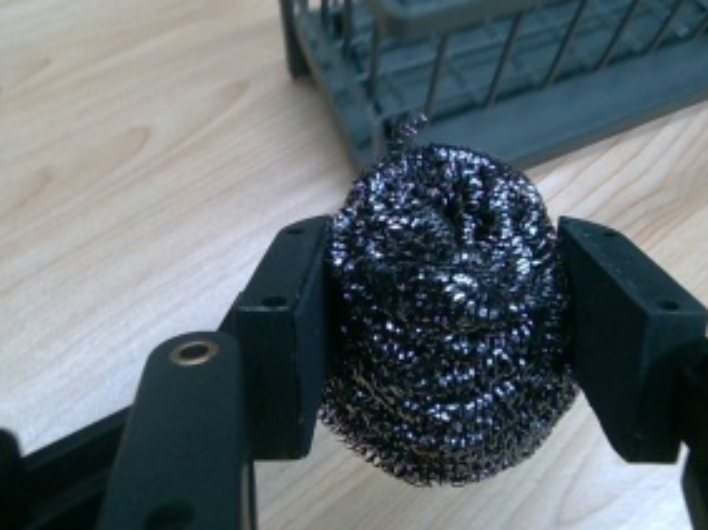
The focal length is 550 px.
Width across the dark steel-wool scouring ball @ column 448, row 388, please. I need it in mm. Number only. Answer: 38
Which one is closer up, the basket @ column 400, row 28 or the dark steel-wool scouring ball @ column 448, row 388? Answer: dark steel-wool scouring ball
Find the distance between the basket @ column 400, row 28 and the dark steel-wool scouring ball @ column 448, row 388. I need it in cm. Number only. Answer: 10
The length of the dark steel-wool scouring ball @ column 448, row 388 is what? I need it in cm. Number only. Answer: 6
